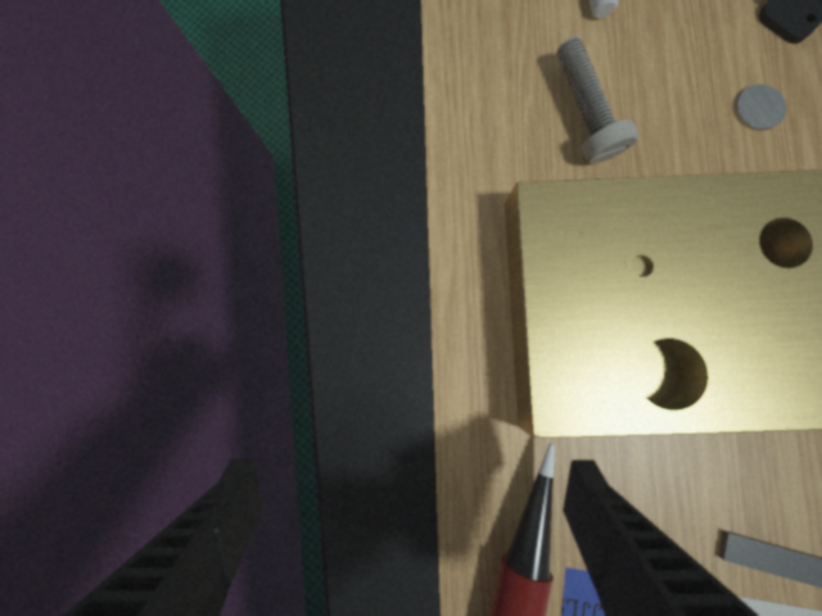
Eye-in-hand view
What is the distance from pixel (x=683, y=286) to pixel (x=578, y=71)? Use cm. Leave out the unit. 9
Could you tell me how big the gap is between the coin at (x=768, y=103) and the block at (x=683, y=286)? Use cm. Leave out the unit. 3
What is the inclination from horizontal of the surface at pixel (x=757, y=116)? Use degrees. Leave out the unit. 0
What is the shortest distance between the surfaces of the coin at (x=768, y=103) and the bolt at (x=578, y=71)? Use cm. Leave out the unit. 5
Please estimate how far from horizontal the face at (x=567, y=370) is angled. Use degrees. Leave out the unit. 0
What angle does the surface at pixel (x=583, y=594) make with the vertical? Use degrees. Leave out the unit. 90
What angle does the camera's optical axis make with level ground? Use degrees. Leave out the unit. 83
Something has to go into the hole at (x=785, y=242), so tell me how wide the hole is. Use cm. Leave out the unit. 2
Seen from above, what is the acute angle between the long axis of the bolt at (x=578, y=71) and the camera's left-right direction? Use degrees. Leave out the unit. 71
